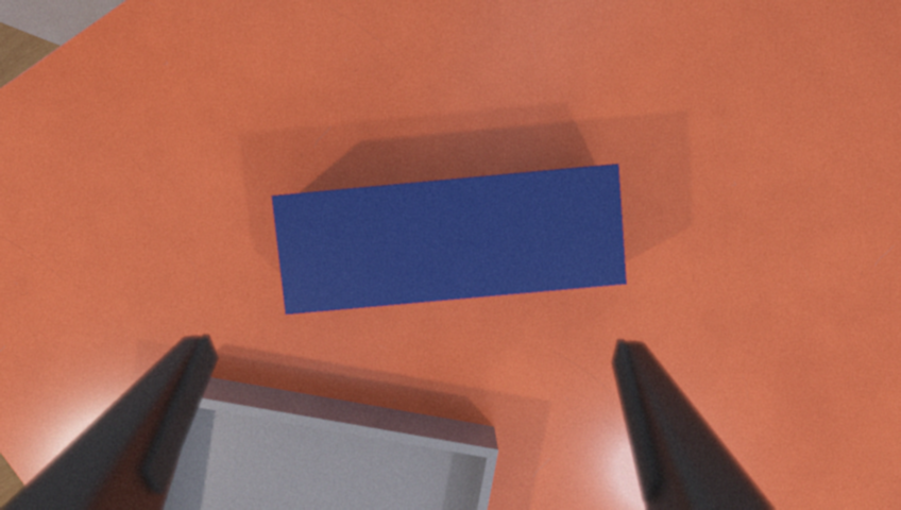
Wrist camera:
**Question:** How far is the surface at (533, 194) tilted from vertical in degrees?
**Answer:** 90

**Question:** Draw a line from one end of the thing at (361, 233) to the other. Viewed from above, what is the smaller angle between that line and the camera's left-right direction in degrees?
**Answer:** 5

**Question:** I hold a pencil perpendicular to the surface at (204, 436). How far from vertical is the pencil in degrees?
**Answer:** 0

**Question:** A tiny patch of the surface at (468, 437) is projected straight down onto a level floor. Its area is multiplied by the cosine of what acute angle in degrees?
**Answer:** 90

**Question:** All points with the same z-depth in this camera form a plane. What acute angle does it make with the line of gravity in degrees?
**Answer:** 85

